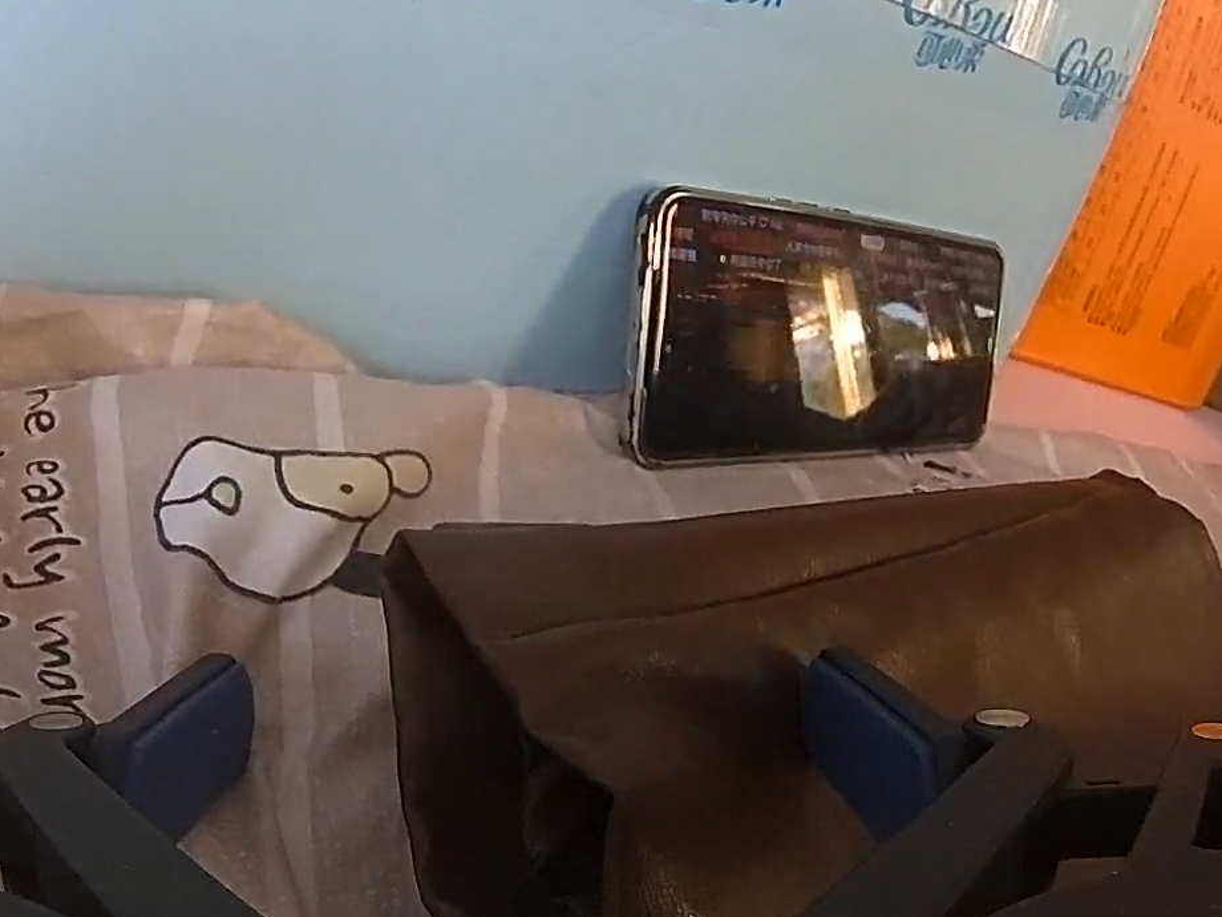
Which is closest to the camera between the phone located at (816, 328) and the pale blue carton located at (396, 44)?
the pale blue carton
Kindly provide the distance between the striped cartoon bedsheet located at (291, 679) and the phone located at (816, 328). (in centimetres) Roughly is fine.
19 centimeters
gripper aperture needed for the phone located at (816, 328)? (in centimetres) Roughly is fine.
7 centimeters
